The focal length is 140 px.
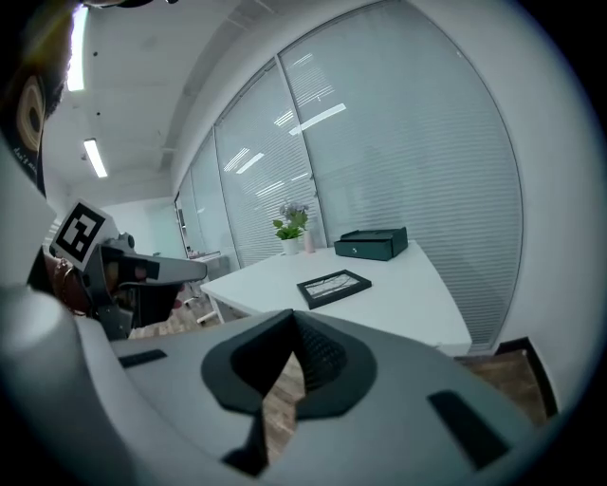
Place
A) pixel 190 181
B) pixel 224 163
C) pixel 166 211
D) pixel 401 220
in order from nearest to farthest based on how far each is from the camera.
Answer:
pixel 401 220
pixel 224 163
pixel 190 181
pixel 166 211

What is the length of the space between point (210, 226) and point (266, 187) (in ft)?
4.164

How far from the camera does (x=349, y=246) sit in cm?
53.1

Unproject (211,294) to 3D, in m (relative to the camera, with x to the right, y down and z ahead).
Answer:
(-0.334, 0.202, 0.478)

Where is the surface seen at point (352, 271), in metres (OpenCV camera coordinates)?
(0.162, 0.089, 0.412)

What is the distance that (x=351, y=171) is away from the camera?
0.669 m

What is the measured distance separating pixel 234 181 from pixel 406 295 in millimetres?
1463

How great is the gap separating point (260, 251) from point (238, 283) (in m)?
0.727

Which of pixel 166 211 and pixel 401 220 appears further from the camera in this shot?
pixel 166 211

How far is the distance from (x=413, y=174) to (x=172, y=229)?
15.016 ft

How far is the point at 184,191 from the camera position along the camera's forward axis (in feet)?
7.671

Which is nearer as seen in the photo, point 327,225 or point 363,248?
point 363,248

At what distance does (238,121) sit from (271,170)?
28.68 inches

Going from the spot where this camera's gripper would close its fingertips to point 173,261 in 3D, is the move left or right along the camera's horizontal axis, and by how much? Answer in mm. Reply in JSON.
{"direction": "left", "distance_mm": 138}

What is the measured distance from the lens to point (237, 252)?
1.471 metres

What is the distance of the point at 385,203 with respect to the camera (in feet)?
2.010

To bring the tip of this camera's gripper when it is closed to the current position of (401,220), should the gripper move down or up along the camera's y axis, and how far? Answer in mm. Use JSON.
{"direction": "up", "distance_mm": 152}

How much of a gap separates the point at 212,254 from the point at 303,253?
150.1 centimetres

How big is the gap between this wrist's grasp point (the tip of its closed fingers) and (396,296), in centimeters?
24.2

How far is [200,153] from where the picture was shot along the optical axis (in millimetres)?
1615

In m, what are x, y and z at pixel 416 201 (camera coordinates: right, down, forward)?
(0.533, -0.180, 0.527)

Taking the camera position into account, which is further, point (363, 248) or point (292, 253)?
point (292, 253)

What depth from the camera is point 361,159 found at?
62.3cm

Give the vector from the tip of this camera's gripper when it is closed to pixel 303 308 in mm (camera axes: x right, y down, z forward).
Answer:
(16, 87, 174)

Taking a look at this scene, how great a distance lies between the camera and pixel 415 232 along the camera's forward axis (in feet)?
1.826

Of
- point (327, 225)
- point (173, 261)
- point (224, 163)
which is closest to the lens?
point (173, 261)

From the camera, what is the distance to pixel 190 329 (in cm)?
130.1
